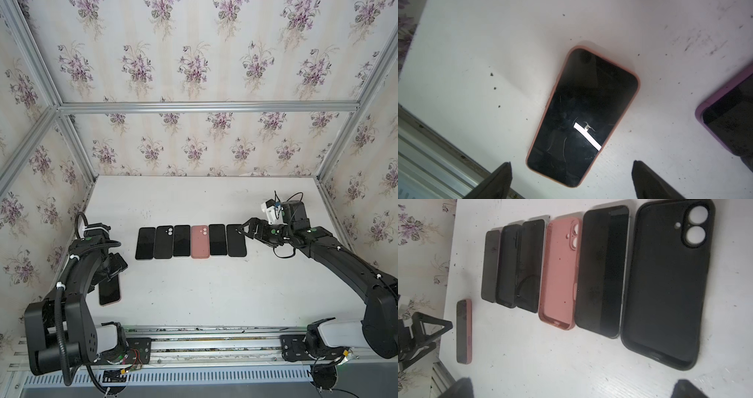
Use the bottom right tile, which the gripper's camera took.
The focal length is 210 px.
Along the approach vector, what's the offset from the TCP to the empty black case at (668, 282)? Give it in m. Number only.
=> 0.118
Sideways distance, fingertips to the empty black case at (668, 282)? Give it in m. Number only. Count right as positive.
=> 0.099
